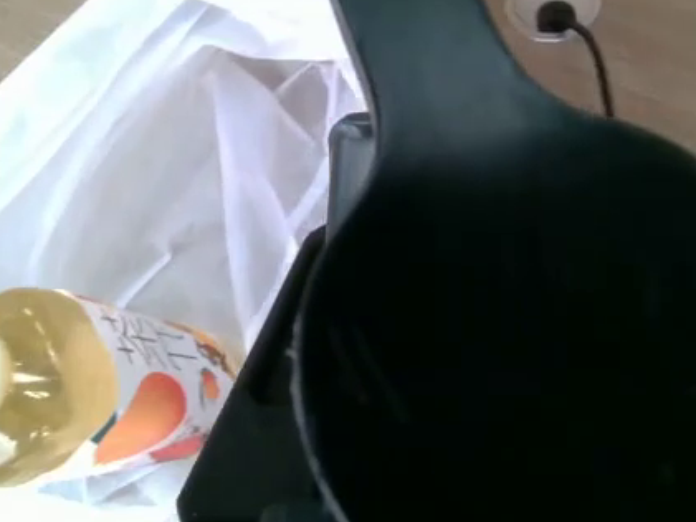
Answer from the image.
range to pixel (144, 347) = 212 mm
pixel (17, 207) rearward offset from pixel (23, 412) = 117 mm
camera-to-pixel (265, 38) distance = 310 mm
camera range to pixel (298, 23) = 292 mm
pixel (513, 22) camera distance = 326 mm
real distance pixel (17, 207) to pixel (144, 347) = 125 mm
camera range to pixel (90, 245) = 315 mm
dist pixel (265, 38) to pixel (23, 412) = 231 mm
